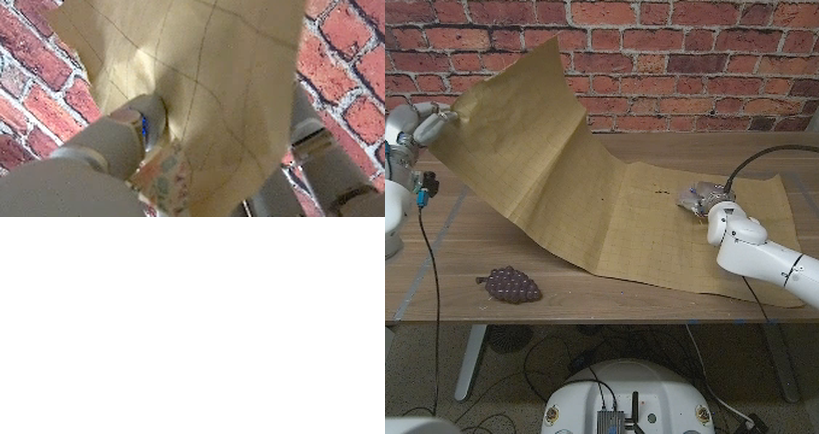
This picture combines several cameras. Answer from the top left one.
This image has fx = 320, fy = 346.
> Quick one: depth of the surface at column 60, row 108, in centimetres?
From where the picture was taken, the surface at column 60, row 108 is about 66.1 centimetres away.
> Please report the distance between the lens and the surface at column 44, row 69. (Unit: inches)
The estimated depth of the surface at column 44, row 69 from the camera is 25.5 inches.
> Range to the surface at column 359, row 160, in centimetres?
The surface at column 359, row 160 appears at a camera distance of 64.2 centimetres.
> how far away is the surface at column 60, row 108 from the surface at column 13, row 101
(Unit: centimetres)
In the real scene, the surface at column 13, row 101 and the surface at column 60, row 108 are separated by 9.8 centimetres, point to point.
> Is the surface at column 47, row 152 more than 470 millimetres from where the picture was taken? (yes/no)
yes
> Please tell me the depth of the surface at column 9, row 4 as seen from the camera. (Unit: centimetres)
In camera coordinates, the surface at column 9, row 4 has a depth of 63.1 centimetres.
